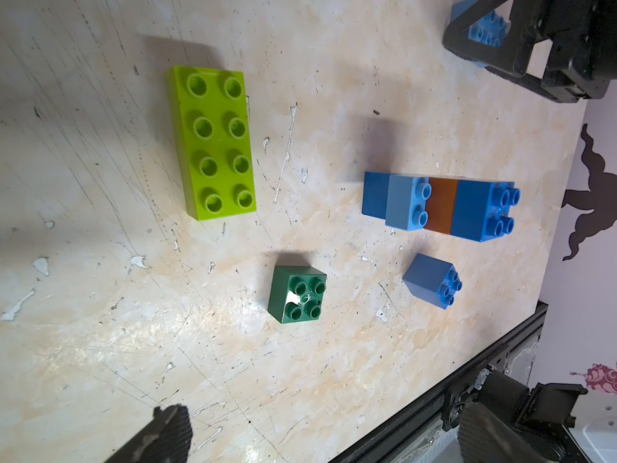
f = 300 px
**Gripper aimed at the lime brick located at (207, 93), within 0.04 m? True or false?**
false

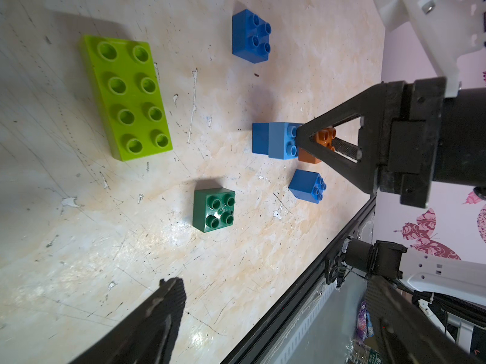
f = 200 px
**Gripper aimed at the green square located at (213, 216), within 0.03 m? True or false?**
false

